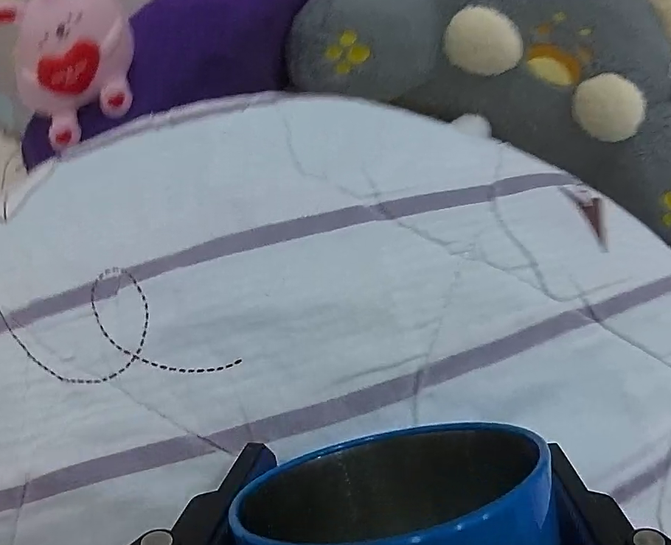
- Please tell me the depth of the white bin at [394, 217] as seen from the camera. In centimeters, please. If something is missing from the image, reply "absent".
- absent
